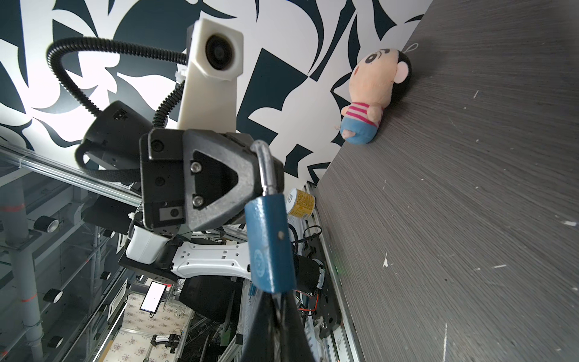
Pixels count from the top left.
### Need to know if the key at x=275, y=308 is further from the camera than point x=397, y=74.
Nope.

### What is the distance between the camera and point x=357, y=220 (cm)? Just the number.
39.5

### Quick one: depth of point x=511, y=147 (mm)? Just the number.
214

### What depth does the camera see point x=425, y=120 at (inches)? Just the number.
13.0

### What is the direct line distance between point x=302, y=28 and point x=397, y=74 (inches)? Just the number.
10.4

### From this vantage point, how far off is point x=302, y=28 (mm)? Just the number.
488

